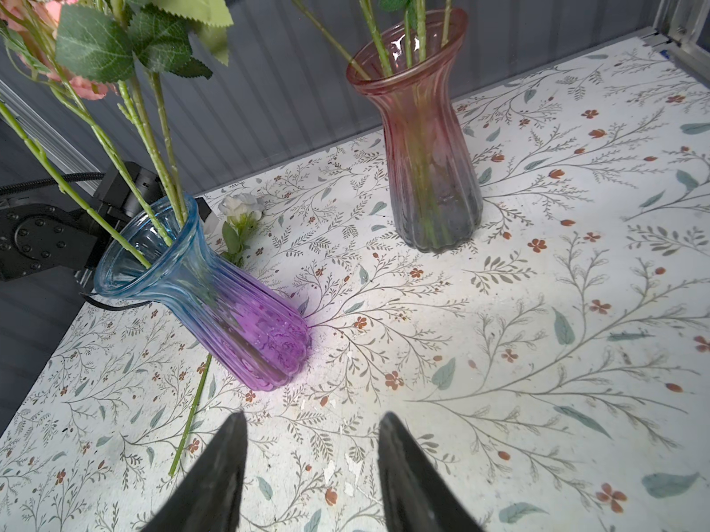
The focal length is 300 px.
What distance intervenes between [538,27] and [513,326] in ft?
1.565

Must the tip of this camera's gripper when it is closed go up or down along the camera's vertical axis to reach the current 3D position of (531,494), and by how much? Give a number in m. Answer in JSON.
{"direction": "down", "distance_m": 0.111}

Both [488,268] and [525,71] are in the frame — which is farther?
[525,71]

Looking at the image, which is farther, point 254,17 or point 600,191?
point 254,17

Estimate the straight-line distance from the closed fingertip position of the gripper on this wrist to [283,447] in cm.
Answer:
26.8

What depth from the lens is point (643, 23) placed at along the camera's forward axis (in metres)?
0.519

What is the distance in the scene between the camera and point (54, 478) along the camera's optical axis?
38.5cm

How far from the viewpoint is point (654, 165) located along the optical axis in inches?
14.43

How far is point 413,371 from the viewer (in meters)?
0.323

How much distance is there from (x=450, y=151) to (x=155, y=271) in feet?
0.909

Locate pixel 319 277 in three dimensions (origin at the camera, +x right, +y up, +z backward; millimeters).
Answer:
(-55, -16, -436)

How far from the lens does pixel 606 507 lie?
9.24 inches

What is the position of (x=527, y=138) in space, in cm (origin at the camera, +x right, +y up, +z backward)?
(23.4, 16.7, -45.0)

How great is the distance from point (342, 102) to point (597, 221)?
45.9 cm

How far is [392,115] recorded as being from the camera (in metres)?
0.267

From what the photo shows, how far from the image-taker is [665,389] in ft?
0.856

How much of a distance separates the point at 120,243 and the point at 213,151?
1.764 feet

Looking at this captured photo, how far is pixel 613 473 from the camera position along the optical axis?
0.243 metres

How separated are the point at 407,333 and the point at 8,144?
930 mm

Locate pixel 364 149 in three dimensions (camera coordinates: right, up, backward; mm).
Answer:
(13, 211, -577)

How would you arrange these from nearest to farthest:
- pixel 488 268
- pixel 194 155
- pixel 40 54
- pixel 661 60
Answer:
pixel 40 54
pixel 488 268
pixel 661 60
pixel 194 155

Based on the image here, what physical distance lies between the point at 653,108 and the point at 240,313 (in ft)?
1.730

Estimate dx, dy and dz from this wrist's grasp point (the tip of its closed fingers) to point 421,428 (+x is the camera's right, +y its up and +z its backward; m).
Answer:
(0.074, -0.092, -0.198)

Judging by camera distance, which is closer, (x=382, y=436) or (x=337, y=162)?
(x=382, y=436)

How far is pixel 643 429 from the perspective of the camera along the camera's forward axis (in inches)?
9.92

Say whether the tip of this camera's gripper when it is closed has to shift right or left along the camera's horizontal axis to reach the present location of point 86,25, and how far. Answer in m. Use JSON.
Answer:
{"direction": "left", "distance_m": 0.116}

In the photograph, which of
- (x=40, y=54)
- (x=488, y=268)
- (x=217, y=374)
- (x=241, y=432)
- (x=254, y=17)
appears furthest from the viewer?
(x=254, y=17)
